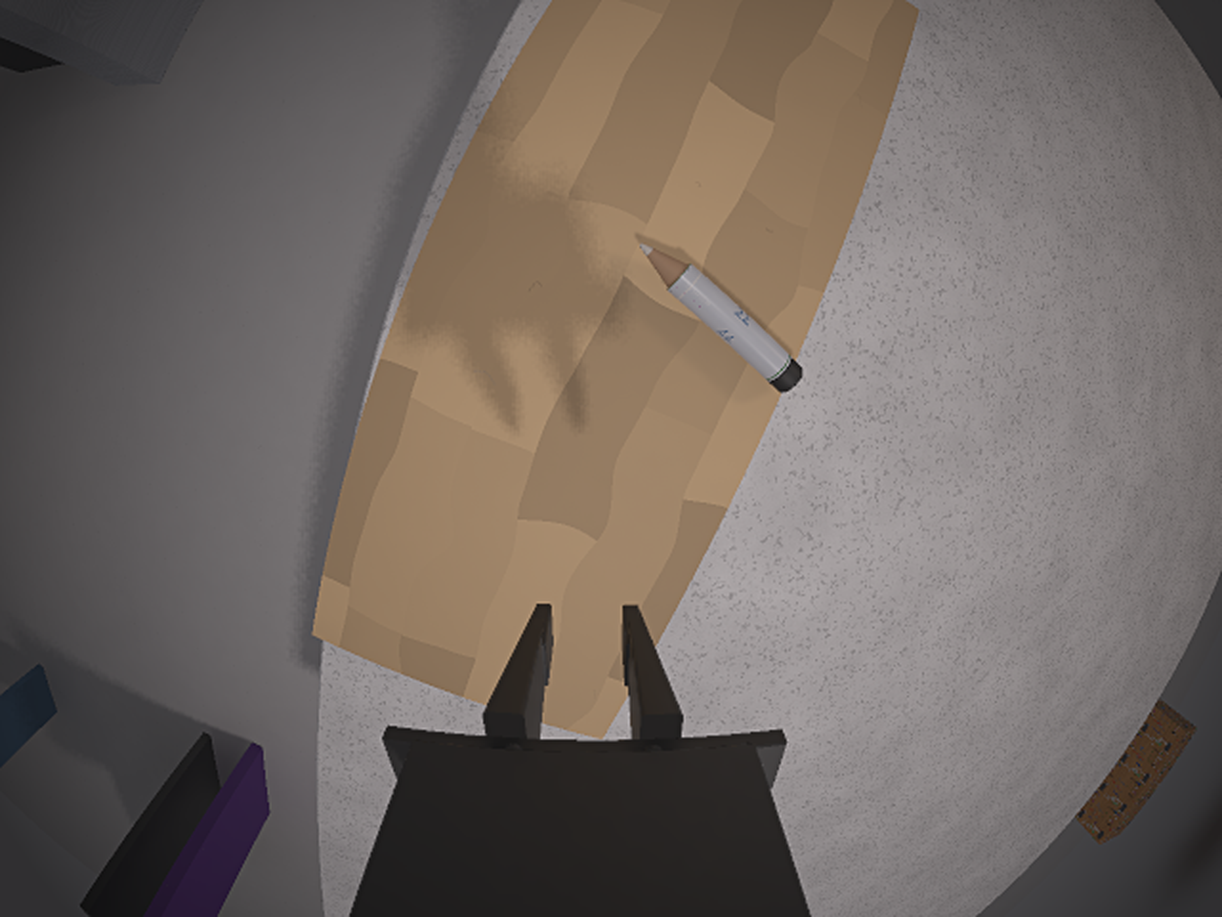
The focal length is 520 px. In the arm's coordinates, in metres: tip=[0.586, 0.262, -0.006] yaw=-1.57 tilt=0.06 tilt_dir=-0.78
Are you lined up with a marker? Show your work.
Marker: at (726, 319)
Where the gripper would land: (583, 533)
Offset right in the picture ≈ 0.068 m
Offset up in the picture ≈ 0.112 m
Picture right, in the arm's axes = (cos(yaw), sin(yaw)) = (cos(-1.57), sin(-1.57)) = (0.001, -1.000)
Picture up, in the arm's axes = (-sin(yaw), cos(yaw)) = (1.000, 0.001)
Move = offset right * picture right + offset up * picture up = 0.068 * (0.001, -1.000) + 0.112 * (1.000, 0.001) = (0.112, -0.068) m
Goal = tip + move = (0.586, 0.262) + (0.112, -0.068) = (0.698, 0.194) m
Length of the move = sqrt(0.112^2 + (-0.068)^2) = 0.131 m
Lined up (within 0.02 m)? 0.131 >= 0.02, so no
